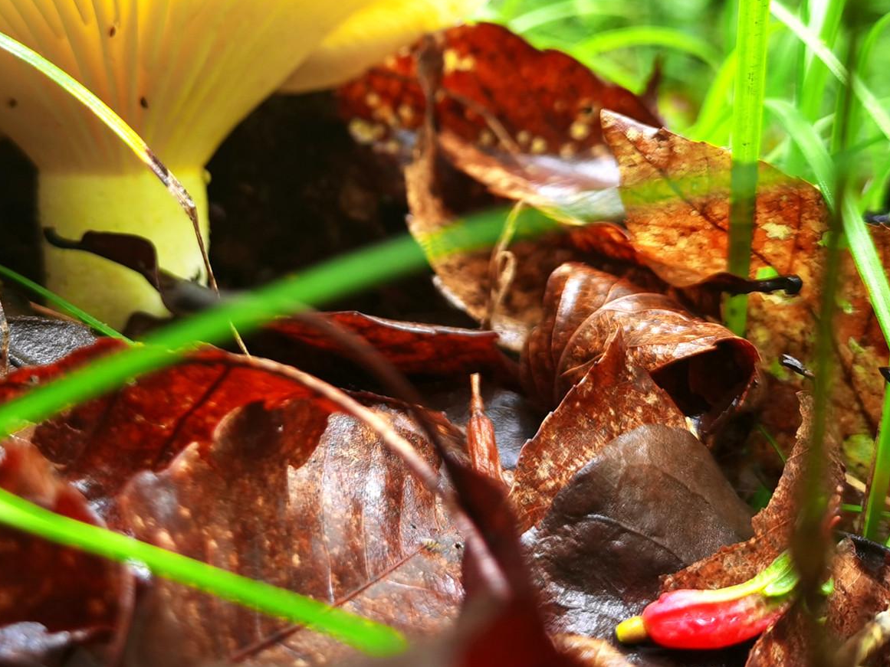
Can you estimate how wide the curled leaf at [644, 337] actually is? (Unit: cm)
I'd estimate 2.5 cm.

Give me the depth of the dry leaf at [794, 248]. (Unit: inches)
About 5.2 in.

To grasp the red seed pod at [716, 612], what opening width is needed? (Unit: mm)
roughly 5 mm

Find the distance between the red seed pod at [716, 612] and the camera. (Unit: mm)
Roughly 98 mm from the viewpoint.

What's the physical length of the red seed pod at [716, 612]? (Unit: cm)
Around 1.7 cm, longest side.

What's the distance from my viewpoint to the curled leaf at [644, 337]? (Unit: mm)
The depth is 125 mm.

